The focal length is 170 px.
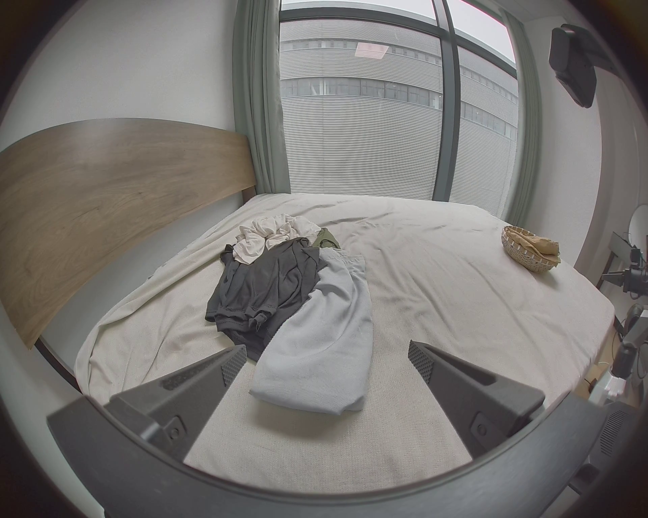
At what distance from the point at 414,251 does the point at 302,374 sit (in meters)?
0.498

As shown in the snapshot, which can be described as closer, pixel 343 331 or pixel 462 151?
pixel 343 331

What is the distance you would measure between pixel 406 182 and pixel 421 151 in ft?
1.030

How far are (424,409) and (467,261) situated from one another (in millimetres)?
485

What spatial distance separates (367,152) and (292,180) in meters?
0.667

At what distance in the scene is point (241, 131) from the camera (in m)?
1.042

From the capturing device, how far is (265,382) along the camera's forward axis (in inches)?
6.22

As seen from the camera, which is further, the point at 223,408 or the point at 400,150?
the point at 400,150

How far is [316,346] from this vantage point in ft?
0.710

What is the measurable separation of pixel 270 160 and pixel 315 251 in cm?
108.8

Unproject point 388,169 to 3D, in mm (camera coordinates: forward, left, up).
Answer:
(1322, -538, 767)

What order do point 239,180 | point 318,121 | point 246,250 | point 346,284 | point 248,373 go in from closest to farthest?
point 248,373 < point 346,284 < point 246,250 < point 239,180 < point 318,121

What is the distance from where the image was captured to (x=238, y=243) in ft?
1.428

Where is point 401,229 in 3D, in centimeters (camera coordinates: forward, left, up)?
(67.0, -31.3, 12.6)

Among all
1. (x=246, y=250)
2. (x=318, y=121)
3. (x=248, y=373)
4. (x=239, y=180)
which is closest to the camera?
(x=248, y=373)

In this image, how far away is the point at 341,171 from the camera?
1.347m

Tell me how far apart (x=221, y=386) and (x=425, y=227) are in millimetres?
827

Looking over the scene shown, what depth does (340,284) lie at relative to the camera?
0.336m

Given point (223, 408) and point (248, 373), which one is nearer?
point (223, 408)

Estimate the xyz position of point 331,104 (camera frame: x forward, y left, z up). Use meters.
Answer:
(1.077, -0.059, 1.207)

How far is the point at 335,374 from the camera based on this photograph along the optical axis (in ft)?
0.570

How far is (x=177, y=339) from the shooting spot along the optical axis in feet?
0.780

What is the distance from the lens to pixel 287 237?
522 mm
